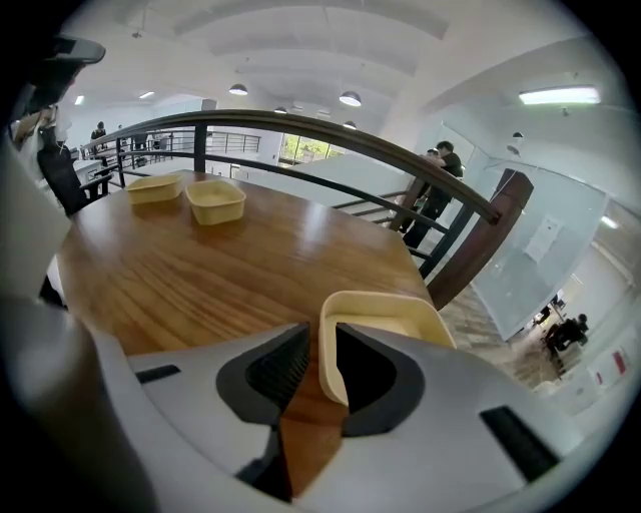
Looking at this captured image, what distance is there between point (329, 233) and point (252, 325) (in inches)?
10.40

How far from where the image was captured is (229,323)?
14.3 centimetres

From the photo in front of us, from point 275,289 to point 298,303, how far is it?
38 mm

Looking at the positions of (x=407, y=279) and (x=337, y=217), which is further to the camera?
(x=337, y=217)

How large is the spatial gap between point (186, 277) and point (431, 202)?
2.334 m

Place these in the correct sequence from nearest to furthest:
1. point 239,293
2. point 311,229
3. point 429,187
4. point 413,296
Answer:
point 239,293 → point 413,296 → point 311,229 → point 429,187

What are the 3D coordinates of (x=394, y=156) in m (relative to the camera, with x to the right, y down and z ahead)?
(0.266, -0.360, 0.490)

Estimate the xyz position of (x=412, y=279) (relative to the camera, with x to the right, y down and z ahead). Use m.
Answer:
(0.202, 0.063, 0.316)

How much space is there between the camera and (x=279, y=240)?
0.950 ft

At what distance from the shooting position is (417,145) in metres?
2.227

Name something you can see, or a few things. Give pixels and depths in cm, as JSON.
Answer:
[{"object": "dark railing", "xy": [330, 139], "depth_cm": 50.0}]

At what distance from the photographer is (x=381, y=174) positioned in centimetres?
192.7

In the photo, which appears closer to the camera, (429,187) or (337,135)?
(337,135)

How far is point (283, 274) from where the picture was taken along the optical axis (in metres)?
0.226

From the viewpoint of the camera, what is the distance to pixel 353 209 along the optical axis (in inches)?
83.90

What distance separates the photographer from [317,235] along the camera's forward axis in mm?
342

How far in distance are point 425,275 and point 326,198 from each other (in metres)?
1.708

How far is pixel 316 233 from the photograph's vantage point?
348 millimetres
